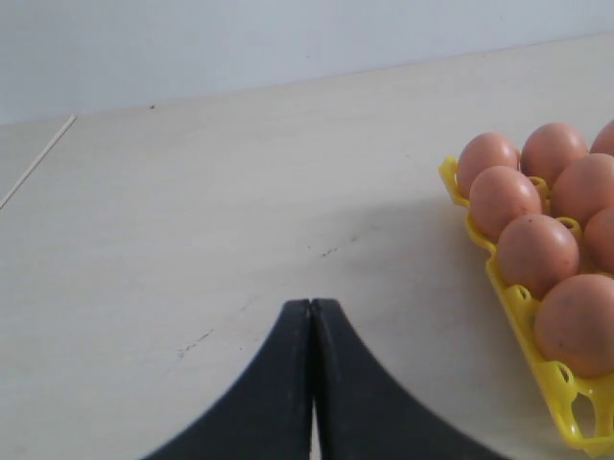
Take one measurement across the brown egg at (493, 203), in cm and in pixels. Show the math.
Real size ≈ 4.1 cm
Edges: (472, 217), (529, 181)
Apparent size = √((529 − 472)² + (217 − 181)²) = 67 px
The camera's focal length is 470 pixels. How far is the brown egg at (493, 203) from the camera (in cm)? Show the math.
Depth = focal length × real size / apparent size = 470 × 4.1 / 67 = 28.8 cm
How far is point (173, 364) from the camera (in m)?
0.308
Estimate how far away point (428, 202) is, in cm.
40.1
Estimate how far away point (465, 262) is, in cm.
34.1
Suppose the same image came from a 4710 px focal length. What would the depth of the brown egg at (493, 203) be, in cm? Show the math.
Depth = focal length × real size / apparent size = 4710 × 4.1 / 67 = 288.2 cm
